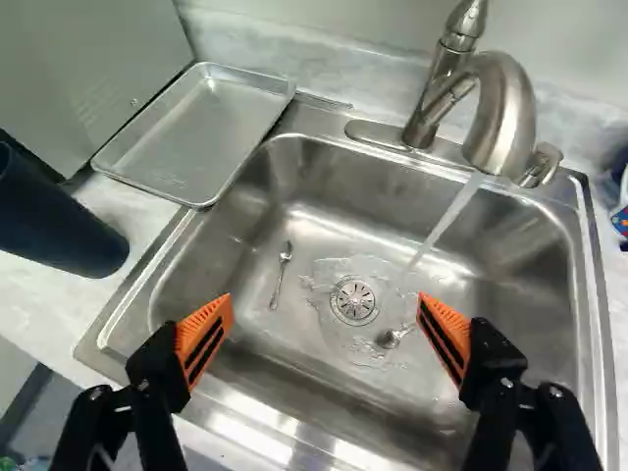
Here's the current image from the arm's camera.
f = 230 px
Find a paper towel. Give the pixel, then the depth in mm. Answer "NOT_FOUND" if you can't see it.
NOT_FOUND

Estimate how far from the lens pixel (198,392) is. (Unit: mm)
270

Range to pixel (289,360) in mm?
477

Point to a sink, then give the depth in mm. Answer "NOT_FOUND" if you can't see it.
(324,378), 464 mm

